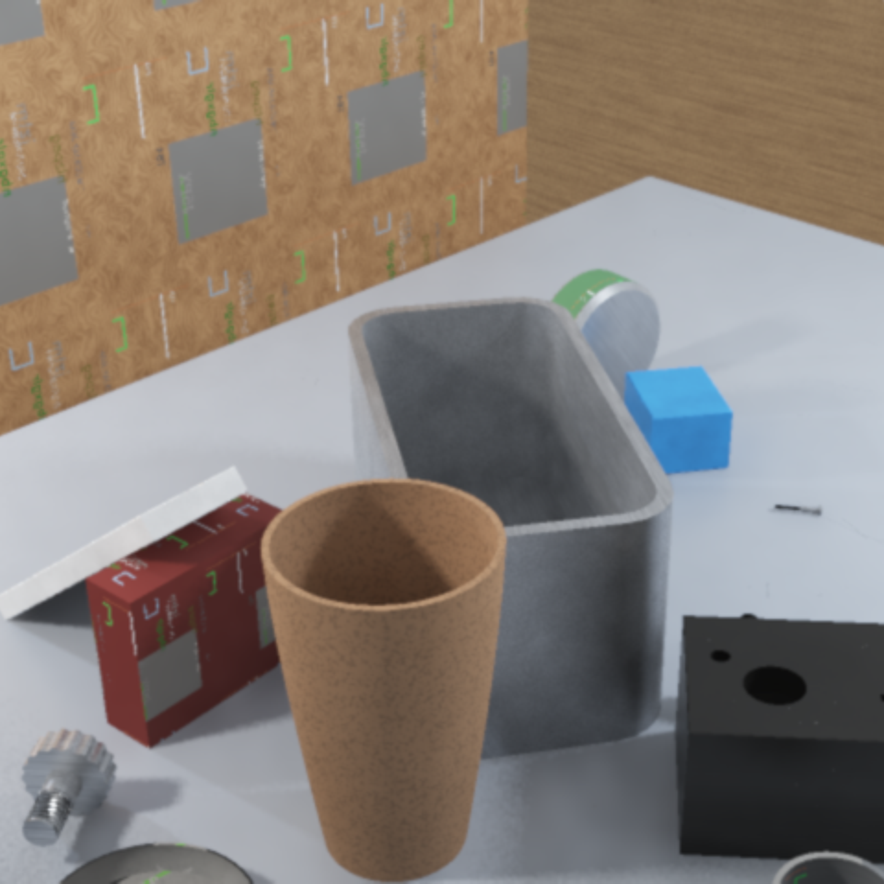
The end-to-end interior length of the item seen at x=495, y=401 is 0.230 meters.
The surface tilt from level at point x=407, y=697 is 84°.
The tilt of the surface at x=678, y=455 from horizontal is 90°.
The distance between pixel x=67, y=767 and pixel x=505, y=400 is 0.342 meters.
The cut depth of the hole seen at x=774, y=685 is 0.014 meters.
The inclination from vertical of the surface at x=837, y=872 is 1°.
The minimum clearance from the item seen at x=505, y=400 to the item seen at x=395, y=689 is 0.006 meters.
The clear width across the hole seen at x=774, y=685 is 0.027 meters.
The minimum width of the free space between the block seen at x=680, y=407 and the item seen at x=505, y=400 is 0.058 meters.
